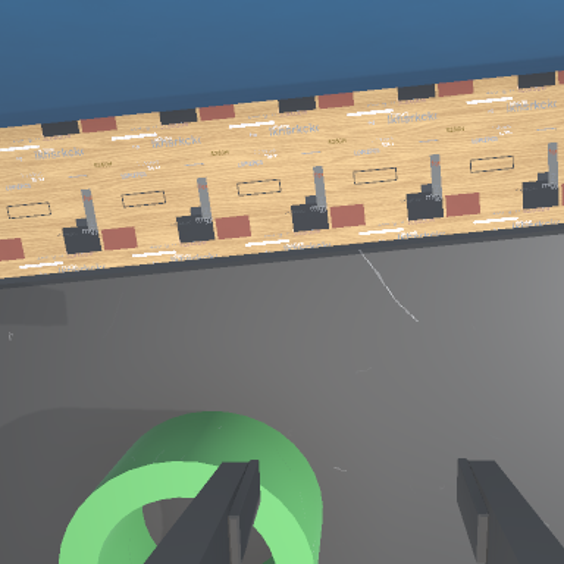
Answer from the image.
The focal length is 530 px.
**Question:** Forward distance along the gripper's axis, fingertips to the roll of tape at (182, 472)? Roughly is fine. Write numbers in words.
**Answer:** Seven centimetres

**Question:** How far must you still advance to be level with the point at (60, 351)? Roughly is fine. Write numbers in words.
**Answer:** Twelve centimetres

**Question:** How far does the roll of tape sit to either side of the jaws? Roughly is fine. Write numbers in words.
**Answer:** Seven centimetres left

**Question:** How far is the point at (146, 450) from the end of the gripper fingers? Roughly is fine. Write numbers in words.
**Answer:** Thirteen centimetres

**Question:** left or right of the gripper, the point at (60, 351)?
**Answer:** Left

